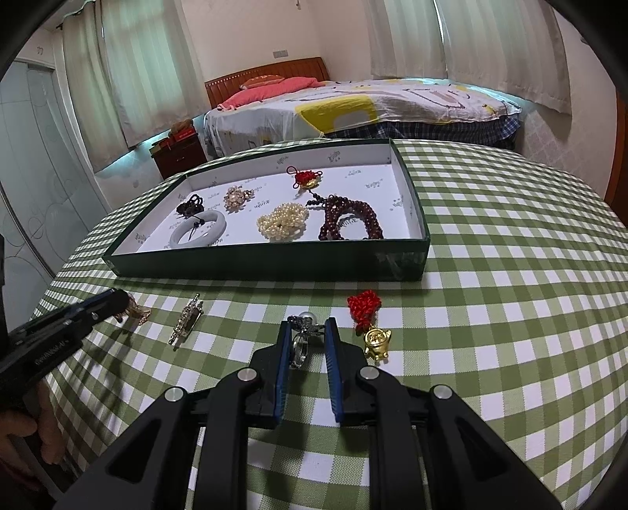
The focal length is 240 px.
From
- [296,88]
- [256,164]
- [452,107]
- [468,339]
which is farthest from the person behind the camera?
[296,88]

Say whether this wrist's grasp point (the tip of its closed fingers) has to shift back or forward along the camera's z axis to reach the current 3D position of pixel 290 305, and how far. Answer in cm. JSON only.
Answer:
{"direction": "forward", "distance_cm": 2.6}

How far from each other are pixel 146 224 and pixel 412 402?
0.354m

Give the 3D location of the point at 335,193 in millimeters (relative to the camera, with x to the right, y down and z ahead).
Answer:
(31, -80, 246)

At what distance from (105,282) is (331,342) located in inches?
12.24

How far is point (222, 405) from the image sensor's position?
0.060m

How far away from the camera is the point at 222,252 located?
6.22 inches

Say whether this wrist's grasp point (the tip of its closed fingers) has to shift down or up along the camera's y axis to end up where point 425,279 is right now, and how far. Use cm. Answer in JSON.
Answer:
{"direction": "up", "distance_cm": 3.0}

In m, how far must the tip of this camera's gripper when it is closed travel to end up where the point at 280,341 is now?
0.034

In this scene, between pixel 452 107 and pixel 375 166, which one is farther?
pixel 452 107

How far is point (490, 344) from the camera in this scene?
0.102 m

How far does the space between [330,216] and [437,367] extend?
139 millimetres

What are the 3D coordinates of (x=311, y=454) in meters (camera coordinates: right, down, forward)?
(0.002, 0.086, 0.087)

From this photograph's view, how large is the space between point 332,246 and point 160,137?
2.558 m

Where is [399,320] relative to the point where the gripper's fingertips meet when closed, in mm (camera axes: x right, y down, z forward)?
(53, -7, 1)

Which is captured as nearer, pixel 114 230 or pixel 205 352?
pixel 205 352

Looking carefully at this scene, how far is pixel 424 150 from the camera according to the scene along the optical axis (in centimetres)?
30.2

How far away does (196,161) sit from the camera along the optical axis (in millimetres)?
1854

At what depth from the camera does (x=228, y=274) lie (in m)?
0.179

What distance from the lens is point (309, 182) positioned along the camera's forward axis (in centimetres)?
26.6

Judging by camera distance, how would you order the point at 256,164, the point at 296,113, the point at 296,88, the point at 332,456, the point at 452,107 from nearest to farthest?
the point at 332,456 < the point at 256,164 < the point at 296,113 < the point at 452,107 < the point at 296,88

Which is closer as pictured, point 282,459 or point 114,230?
point 282,459

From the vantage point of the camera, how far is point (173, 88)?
5.049 feet

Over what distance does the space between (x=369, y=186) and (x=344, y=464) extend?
0.804 feet

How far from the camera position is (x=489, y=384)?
8.7cm

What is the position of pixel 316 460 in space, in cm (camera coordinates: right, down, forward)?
(0.4, 8.8, 8.5)

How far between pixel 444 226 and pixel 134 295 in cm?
30.1
